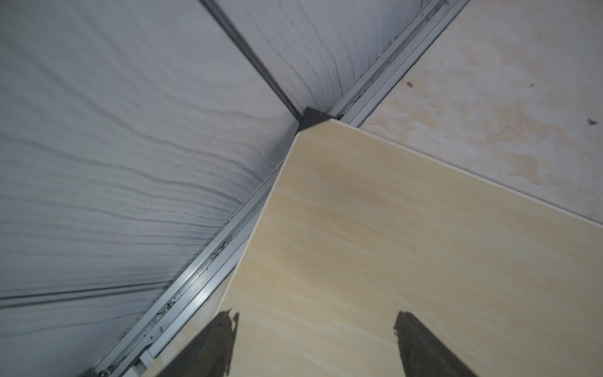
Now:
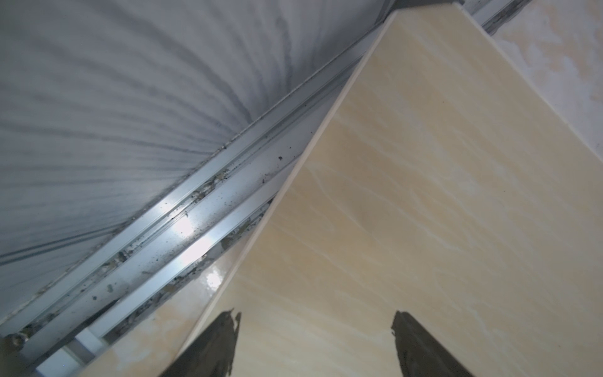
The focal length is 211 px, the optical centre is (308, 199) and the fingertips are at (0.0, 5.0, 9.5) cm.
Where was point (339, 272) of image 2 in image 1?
[291, 280]
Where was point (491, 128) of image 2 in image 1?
[374, 172]
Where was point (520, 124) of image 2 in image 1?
[395, 165]
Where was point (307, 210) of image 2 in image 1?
[266, 244]
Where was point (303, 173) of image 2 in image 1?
[262, 224]
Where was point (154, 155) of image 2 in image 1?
[183, 229]
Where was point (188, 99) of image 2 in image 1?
[194, 199]
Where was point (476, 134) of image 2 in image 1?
[364, 178]
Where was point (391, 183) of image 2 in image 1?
[315, 218]
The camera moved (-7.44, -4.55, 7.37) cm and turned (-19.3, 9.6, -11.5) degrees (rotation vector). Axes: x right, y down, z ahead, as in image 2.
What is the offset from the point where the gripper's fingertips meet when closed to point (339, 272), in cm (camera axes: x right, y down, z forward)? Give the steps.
In image 1: (291, 280)
Lens distortion: small
With the camera's turn undone = (291, 280) rotated by (19.3, -9.6, 11.5) degrees = (248, 199)
Parallax in x = 248 - 339 = -91 px
Pixels from centre = 248 - 308 = -60 px
Depth = (focal length * move right - pixels from centre * move ahead) / parallax = (211 * (-7.44) - (-60) * 7.37) / (-91) = (-1569.84 - (-442.2)) / (-91) = -1127.64 / (-91) = 12.4 cm
Right of the camera ≈ 1.8 cm
Down from the camera ≈ 4.0 cm
From the fingertips = (right, down, depth) - fingertips = (1.8, 4.0, 12.4) - (0.0, 5.0, 9.5) = (1.8, -1.0, 2.9) cm
Would the fingertips close on that exact spot? no
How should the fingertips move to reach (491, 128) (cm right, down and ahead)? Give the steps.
In image 1: (374, 172)
Lens distortion: small
With the camera's turn undone = (374, 172) rotated by (19.3, -9.6, 11.5) degrees = (353, 108)
Parallax in x = 353 - 491 = -138 px
Pixels from centre = 353 - 308 = 45 px
Depth = (focal length * move right - pixels from centre * move ahead) / parallax = (211 * (-7.44) - 45 * 7.37) / (-138) = (-1569.84 - 331.65) / (-138) = -1901.49 / (-138) = 13.8 cm
Right of the camera ≈ 12.0 cm
Down from the camera ≈ -4.4 cm
From the fingertips = (right, down, depth) - fingertips = (12.0, -4.4, 13.8) - (0.0, 5.0, 9.5) = (12.0, -9.4, 4.3) cm
Would the fingertips close on that exact spot? no
